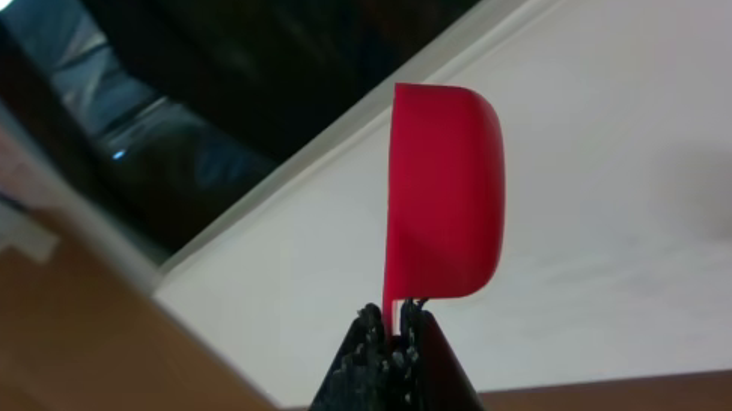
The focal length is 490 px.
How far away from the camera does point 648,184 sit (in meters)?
0.349

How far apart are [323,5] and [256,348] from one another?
34.95 inches

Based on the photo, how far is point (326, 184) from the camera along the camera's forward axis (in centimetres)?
51.9

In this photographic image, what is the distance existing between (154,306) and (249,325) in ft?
0.736

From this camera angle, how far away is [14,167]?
0.872 m

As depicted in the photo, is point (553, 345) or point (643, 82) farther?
point (553, 345)

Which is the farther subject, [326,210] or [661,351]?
[326,210]

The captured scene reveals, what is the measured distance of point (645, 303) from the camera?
420mm

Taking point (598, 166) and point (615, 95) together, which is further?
point (598, 166)

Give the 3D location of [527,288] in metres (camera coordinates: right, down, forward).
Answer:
(0.158, 0.080, 0.475)

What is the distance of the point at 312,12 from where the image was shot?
131.8cm

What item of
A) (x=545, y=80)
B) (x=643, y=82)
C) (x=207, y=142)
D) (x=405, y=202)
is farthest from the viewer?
(x=207, y=142)

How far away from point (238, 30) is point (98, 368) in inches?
32.75

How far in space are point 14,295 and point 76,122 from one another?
299 millimetres

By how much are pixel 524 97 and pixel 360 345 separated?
30.6cm

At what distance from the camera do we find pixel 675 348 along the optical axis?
0.435 metres

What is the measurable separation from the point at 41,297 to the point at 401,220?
937 mm

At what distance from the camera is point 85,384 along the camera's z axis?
848 mm

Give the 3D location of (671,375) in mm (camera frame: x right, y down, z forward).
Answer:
(288, 160, 456)

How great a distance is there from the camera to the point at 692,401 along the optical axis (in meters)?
0.424

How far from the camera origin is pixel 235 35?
4.091ft

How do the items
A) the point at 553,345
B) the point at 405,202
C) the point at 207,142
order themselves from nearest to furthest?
1. the point at 405,202
2. the point at 553,345
3. the point at 207,142

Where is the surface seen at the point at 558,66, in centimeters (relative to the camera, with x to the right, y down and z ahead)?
(13.2, -9.5, 32.5)
